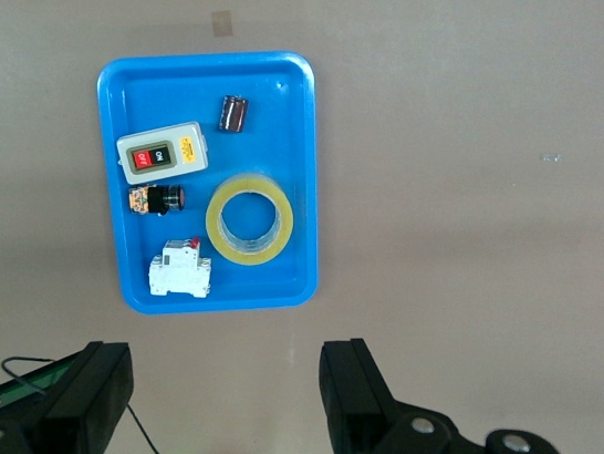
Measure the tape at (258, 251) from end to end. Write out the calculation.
Actual span ≈ 11.7 cm
Edge pixels: (249, 173), (249, 265)
Span in pixels = 265 − 173 = 92 px
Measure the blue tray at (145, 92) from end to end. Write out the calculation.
Actual span ≈ 32.8 cm
Edge pixels: (204, 56), (217, 310)
Span in pixels = √((217 − 204)² + (310 − 56)²) = 254 px
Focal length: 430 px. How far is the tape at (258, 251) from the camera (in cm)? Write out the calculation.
Depth = focal length × actual span / span in pixels = 430 × 11.7 / 92 = 54.7 cm
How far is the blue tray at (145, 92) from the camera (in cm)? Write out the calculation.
Depth = focal length × actual span / span in pixels = 430 × 32.8 / 254 = 55.5 cm
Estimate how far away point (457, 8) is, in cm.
53.5
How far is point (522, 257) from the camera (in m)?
0.615
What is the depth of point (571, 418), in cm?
68.0
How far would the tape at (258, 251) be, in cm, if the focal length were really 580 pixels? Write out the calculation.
Depth = focal length × actual span / span in pixels = 580 × 11.7 / 92 = 73.8 cm
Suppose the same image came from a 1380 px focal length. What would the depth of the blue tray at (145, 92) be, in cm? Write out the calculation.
Depth = focal length × actual span / span in pixels = 1380 × 32.8 / 254 = 178.2 cm
